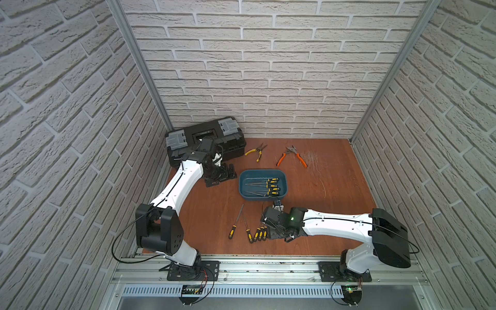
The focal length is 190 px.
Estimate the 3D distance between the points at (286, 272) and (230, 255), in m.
0.247
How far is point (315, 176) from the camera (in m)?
1.055
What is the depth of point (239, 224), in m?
0.877
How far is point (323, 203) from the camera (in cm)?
94.9
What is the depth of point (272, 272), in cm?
77.0
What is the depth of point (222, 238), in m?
0.841
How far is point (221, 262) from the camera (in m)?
0.788
